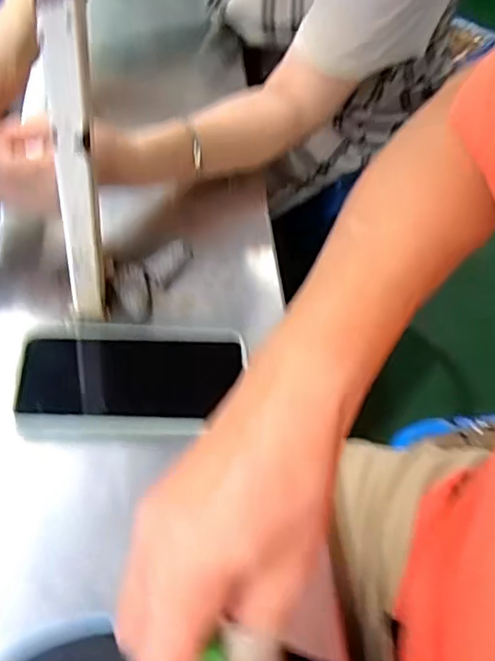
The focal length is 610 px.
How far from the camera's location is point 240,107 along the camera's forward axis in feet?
1.82

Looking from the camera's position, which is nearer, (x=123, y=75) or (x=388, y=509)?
(x=388, y=509)

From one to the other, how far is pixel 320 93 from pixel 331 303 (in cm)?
36.3

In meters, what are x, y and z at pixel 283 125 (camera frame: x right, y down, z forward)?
(0.033, -0.189, 0.559)

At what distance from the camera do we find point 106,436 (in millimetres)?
404

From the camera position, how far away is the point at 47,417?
0.40 meters

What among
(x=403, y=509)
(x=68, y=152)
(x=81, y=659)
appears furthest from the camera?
(x=403, y=509)

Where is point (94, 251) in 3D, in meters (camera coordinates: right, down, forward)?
(-0.103, -0.053, 0.404)

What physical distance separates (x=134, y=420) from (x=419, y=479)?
0.22 metres

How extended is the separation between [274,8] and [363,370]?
0.52 meters

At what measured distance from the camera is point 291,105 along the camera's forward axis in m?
0.56

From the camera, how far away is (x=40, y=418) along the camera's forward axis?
1.302 feet

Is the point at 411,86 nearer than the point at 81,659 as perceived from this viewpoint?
No

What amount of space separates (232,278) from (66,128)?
8.77 inches

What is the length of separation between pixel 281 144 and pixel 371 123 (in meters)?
0.31

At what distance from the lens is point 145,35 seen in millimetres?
731

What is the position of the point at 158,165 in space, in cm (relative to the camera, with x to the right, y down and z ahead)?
(-7.4, -13.7, 49.6)

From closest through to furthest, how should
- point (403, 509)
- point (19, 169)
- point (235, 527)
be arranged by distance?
point (235, 527) → point (19, 169) → point (403, 509)

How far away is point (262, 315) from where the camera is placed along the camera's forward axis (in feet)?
1.55

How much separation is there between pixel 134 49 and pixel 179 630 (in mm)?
670

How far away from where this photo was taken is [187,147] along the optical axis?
19.62 inches

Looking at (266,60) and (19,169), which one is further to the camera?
(266,60)

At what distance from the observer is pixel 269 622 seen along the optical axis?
0.776ft
